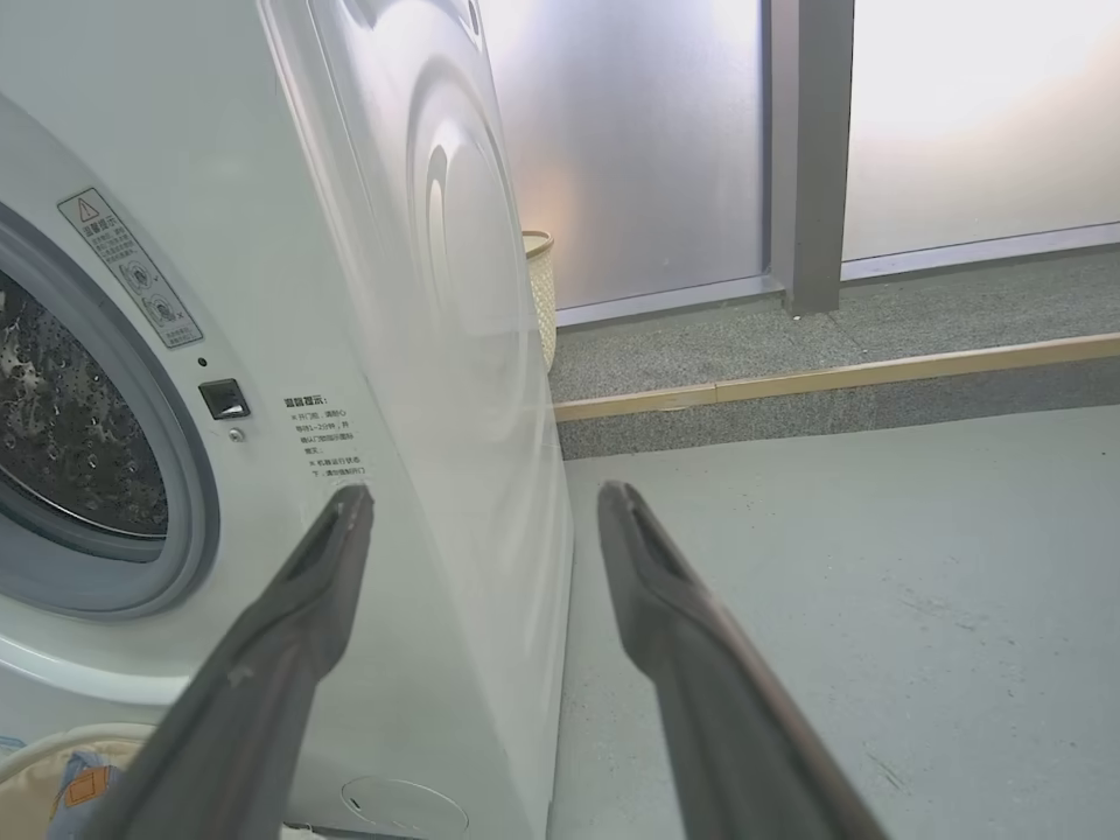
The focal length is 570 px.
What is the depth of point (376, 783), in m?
0.450
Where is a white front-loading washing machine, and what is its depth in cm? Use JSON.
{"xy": [138, 301], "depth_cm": 28.5}
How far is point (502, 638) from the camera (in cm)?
42.0
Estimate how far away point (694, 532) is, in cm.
81.1
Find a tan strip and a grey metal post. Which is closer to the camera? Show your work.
Tan strip: pixel (1091, 348), depth ≈ 79.1 cm
Grey metal post: pixel (811, 124), depth ≈ 91.3 cm
Depths: 79.1 < 91.3
Answer: tan strip
